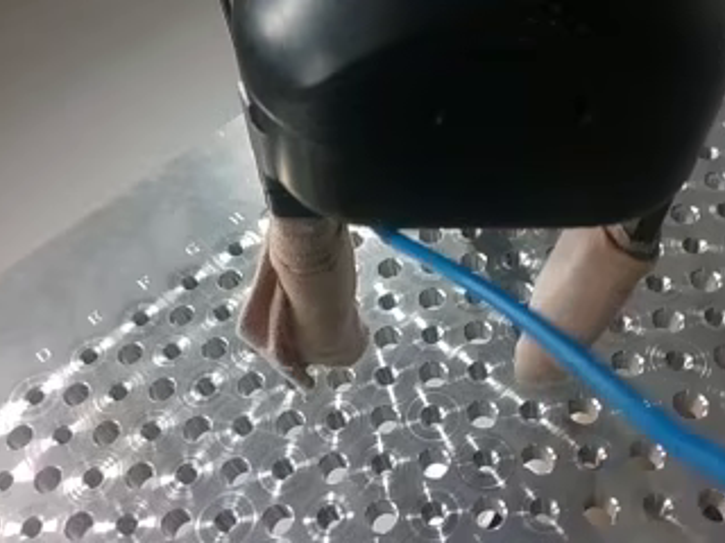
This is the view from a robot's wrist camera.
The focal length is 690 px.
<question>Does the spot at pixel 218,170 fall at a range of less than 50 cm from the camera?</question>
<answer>yes</answer>
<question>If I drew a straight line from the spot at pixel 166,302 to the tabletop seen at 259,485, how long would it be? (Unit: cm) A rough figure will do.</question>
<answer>approximately 8 cm</answer>
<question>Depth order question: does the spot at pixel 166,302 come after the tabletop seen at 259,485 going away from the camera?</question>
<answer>yes</answer>
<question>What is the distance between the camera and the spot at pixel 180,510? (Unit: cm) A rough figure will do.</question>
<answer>approximately 19 cm</answer>
